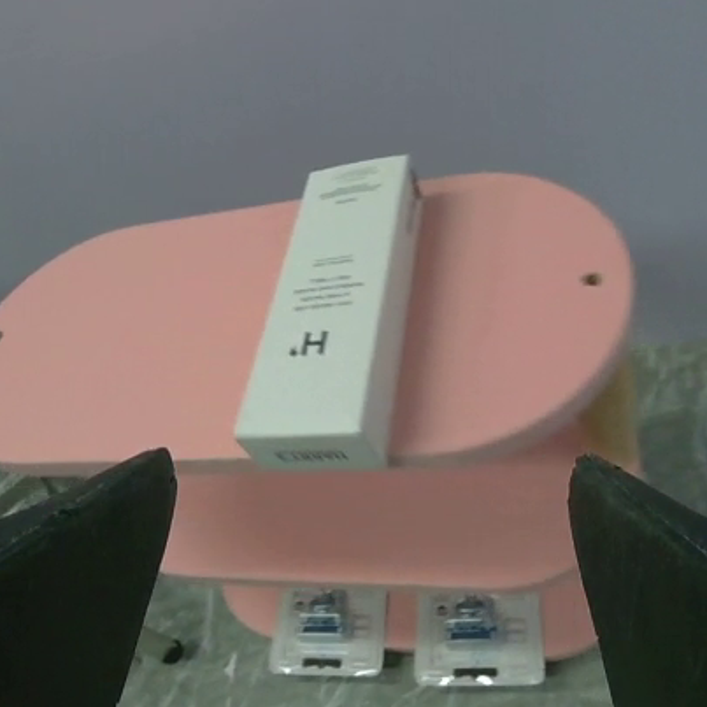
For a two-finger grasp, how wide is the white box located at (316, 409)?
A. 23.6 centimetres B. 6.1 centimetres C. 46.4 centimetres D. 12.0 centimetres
B
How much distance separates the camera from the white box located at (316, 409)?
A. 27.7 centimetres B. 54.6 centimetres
A
